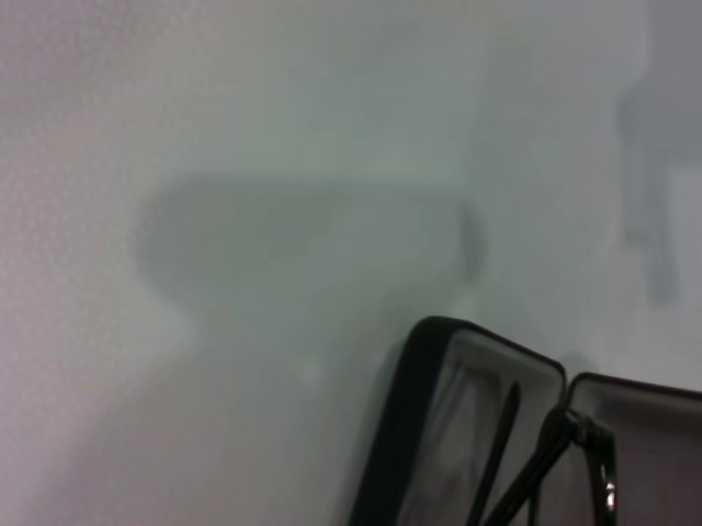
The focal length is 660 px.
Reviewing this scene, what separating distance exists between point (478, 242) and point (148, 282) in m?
0.10

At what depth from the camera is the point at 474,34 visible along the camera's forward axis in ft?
0.64

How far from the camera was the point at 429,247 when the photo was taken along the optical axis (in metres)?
0.19

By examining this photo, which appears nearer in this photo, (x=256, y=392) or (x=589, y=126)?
(x=256, y=392)

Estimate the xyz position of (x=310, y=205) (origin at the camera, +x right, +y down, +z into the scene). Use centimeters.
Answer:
(-1.2, -1.5, 16.9)

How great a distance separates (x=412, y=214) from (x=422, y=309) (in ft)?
0.09

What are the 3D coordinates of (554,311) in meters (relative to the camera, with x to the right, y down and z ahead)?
(0.066, 0.016, 0.223)

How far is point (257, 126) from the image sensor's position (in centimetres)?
15.9

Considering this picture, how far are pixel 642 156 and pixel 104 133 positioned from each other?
7.38 inches

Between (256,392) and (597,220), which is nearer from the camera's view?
(256,392)

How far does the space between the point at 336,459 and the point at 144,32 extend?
115 mm

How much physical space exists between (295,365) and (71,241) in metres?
0.06

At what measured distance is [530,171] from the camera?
0.21 meters

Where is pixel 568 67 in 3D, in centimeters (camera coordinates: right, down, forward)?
(6.8, -6.4, 21.8)

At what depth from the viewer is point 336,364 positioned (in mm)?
177

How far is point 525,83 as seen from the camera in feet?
0.68

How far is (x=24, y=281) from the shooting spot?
0.13 meters

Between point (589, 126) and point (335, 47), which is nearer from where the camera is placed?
point (335, 47)

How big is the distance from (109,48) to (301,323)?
7.7 cm

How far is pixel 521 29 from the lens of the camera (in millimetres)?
205

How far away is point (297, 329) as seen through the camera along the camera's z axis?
169 millimetres
